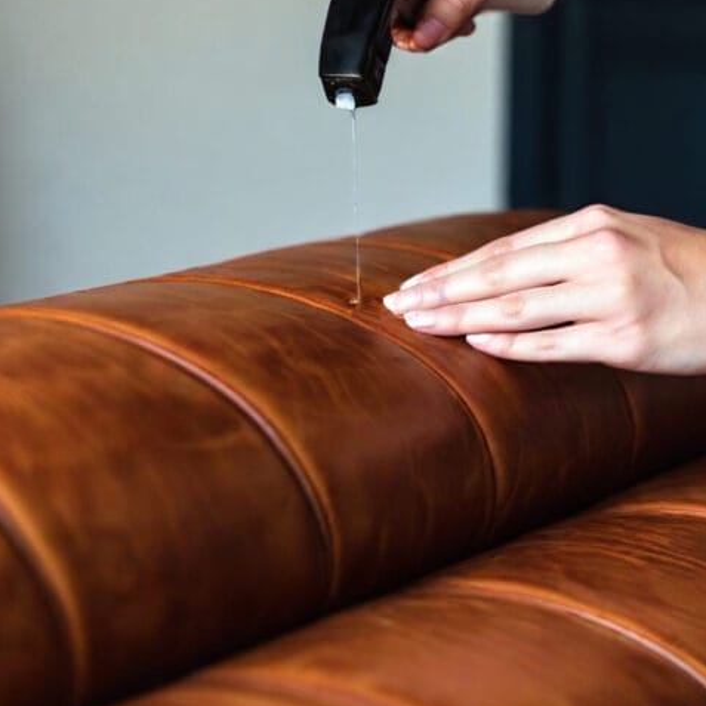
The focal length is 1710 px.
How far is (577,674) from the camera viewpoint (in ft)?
2.51

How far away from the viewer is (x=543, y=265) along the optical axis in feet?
3.53

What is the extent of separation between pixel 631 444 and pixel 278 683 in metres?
0.47

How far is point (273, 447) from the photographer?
875 millimetres

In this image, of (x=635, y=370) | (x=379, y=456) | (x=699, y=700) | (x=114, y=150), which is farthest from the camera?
(x=114, y=150)

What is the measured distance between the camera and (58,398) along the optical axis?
813 mm

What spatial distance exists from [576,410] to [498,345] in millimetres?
76

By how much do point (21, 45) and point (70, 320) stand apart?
9.75ft

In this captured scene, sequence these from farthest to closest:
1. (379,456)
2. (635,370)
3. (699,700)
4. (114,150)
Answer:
(114,150)
(635,370)
(379,456)
(699,700)

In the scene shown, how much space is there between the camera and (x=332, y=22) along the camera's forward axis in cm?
117

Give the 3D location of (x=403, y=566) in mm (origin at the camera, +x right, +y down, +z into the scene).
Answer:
(28, 118, 950)

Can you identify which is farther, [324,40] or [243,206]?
[243,206]

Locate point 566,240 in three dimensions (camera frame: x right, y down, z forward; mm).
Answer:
(136, -72, 1085)

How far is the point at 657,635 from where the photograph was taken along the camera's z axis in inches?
32.4

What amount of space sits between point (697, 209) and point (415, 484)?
3.05 metres

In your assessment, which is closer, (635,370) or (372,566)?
(372,566)

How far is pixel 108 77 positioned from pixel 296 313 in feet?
9.45

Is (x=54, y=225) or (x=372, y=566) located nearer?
(x=372, y=566)

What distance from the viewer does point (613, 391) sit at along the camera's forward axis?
114cm

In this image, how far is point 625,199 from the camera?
12.8ft

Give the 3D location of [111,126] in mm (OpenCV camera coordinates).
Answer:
(-536, -504, 3818)

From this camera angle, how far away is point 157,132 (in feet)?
12.5

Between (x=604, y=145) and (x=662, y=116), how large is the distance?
0.48 ft
